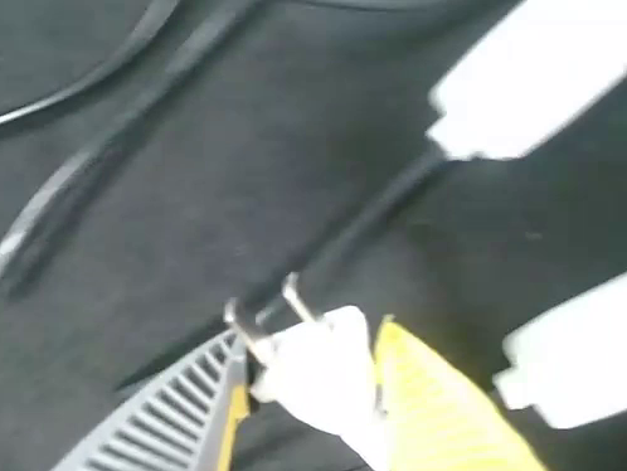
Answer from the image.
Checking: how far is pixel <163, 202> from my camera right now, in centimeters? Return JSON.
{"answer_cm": 17.6}

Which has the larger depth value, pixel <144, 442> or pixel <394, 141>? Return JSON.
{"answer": "pixel <394, 141>"}

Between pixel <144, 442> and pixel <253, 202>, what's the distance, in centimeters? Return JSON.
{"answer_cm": 9.7}

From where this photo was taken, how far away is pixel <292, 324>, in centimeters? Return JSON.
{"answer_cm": 18.0}

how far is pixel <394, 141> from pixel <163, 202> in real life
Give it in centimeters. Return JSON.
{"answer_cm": 7.3}

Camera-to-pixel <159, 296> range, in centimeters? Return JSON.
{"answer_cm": 18.0}

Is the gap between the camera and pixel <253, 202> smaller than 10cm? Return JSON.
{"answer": false}

